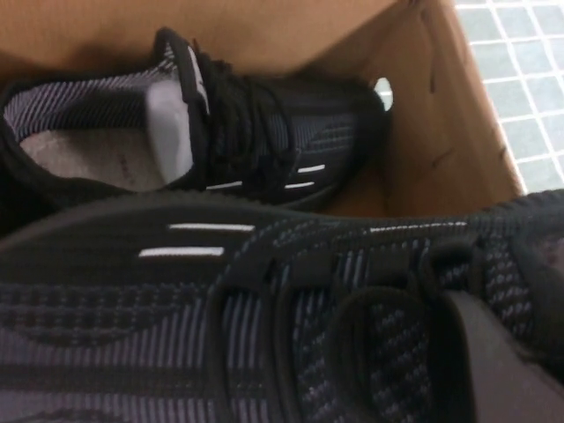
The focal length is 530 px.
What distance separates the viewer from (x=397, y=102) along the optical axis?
0.37 m

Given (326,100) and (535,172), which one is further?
(535,172)

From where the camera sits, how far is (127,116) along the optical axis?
32.2 centimetres

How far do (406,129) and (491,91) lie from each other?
0.20 metres

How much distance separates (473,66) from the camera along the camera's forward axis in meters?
0.30

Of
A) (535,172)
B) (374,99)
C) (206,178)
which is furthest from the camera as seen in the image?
(535,172)

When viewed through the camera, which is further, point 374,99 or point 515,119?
point 515,119

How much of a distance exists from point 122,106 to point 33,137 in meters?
0.05

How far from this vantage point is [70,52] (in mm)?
300

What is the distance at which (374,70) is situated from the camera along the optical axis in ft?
1.26

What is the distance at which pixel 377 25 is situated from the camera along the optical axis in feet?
1.16

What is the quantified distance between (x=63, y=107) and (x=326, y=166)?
0.16 metres

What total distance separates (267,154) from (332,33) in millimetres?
103

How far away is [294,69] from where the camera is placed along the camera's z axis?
1.233 ft

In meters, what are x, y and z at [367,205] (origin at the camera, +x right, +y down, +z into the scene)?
(0.066, -0.010, 0.395)

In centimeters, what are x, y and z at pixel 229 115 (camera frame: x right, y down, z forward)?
(-2.6, -5.5, 28.5)

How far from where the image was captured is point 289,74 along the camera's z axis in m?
0.38
